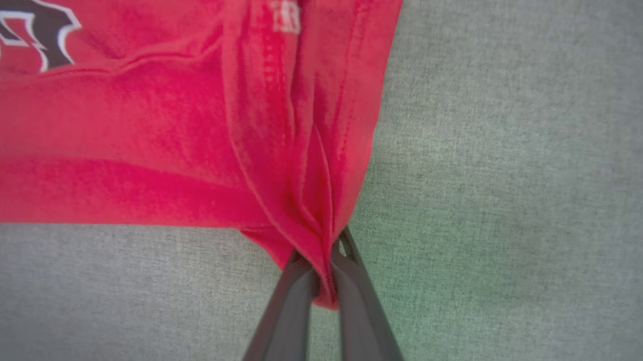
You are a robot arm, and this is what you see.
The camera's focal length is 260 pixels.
From the camera, how far is pixel 473,317? Reply in plain English.
Approximately 11.3 cm.

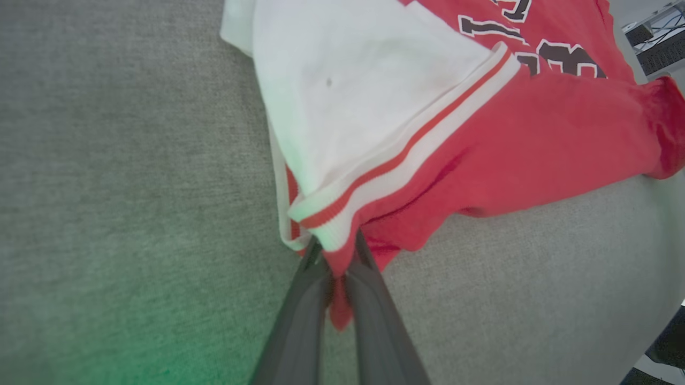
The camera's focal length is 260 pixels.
From the camera, how far is pixel 124,279? Reply in plain English.
Approximately 7.0 cm.

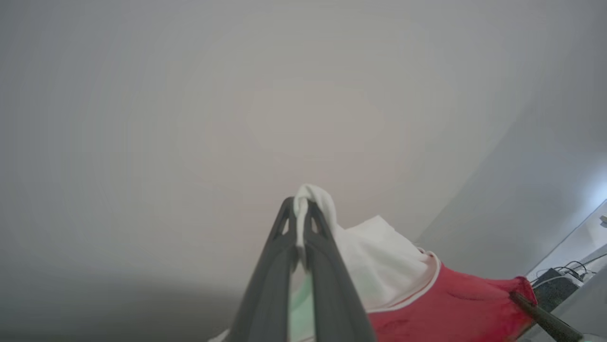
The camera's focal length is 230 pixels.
From the camera, how far is pixel 249,169? Reply in plain English.
Approximately 34.4 cm.

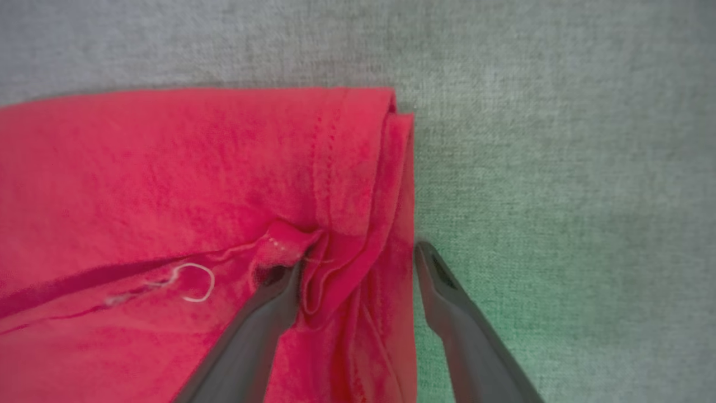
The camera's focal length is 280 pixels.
From the camera, how far is pixel 117,75? Reply in plain English.
Approximately 9.1 cm.

